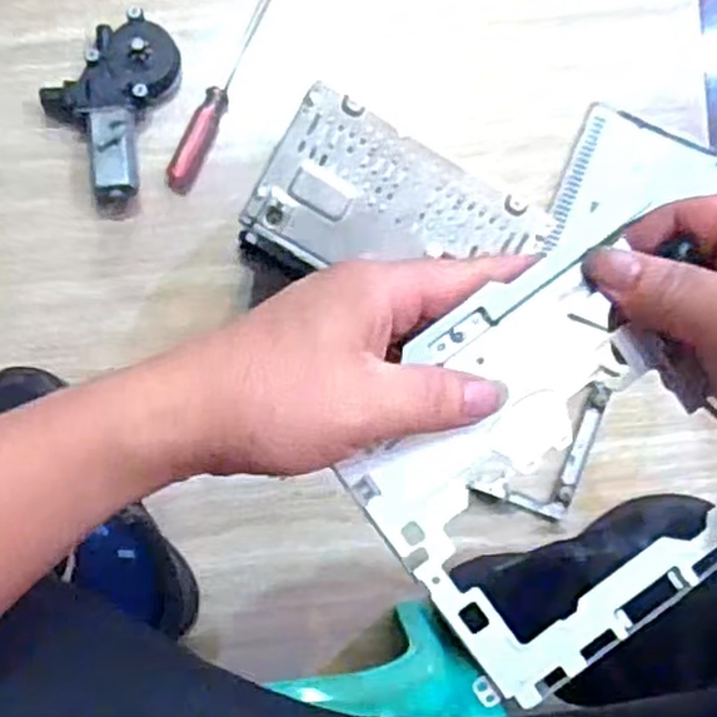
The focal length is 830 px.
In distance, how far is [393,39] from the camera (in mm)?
806

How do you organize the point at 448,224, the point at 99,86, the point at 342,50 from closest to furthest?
the point at 448,224
the point at 99,86
the point at 342,50

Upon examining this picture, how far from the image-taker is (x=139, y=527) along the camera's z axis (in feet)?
2.047

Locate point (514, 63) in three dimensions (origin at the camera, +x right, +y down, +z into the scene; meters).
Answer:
(0.141, -0.267, 0.818)

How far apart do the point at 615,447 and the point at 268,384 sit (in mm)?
566

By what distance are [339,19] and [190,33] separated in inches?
5.34

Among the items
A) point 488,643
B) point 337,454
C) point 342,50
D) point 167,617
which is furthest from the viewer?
point 342,50

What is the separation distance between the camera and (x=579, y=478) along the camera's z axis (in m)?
0.747

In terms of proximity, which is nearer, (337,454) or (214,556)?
(337,454)

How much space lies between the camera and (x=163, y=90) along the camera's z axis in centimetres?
72.7

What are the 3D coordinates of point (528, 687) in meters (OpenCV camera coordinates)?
(0.065, 0.125, 0.309)

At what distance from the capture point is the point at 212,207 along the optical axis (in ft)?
2.425

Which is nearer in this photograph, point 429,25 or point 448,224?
point 448,224

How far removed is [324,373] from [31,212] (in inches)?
21.23

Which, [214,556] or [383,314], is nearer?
[383,314]

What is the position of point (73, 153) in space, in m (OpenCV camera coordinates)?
(-0.246, -0.174, 0.723)

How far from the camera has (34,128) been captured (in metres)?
0.723

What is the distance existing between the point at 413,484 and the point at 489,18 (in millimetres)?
631

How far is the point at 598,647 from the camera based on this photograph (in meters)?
0.315

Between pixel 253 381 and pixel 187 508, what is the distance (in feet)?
1.543

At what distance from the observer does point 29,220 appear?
2.353 feet

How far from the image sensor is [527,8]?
824 mm

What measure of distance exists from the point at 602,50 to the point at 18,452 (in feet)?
2.360
